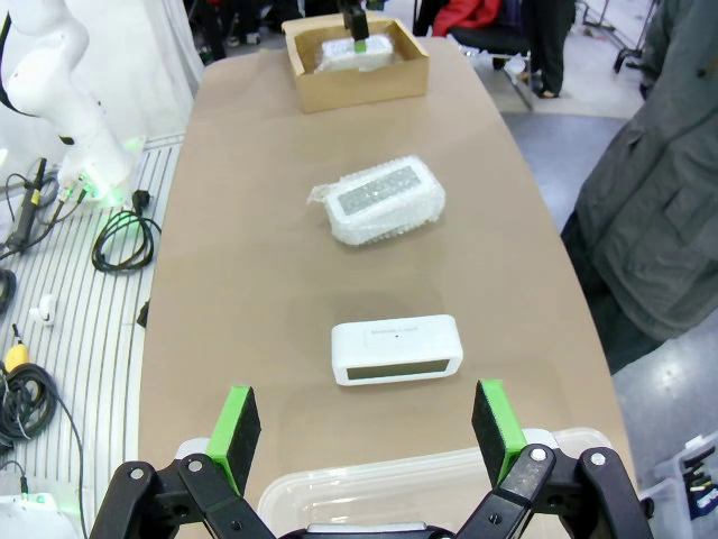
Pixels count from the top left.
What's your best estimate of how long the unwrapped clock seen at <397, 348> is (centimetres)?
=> Approximately 13.1cm.
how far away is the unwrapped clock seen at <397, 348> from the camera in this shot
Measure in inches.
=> Approximately 15.9in.
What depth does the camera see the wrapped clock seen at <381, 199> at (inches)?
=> Estimated at 20.4in.
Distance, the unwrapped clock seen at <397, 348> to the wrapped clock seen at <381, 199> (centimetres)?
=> 20.6cm or so.
